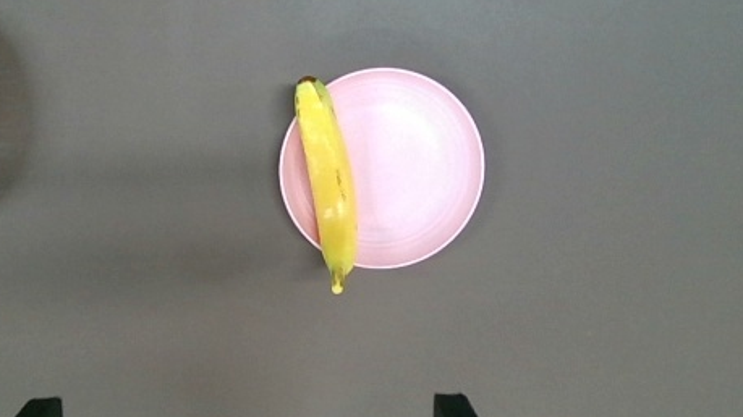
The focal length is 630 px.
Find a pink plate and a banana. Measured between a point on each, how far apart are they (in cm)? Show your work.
Pink plate: pixel (410, 134), depth ≈ 61.2 cm
Banana: pixel (327, 160), depth ≈ 56.8 cm
Gap in the image plane ≈ 8.7 cm
Depth gap = 61.2 − 56.8 = 4.4 cm
Straight-line distance = √(gap in the image plane² + depth gap²) = √(8.7² + 4.4²) = 9.7 cm
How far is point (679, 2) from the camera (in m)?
0.585
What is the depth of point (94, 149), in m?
0.632
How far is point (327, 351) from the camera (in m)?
0.663
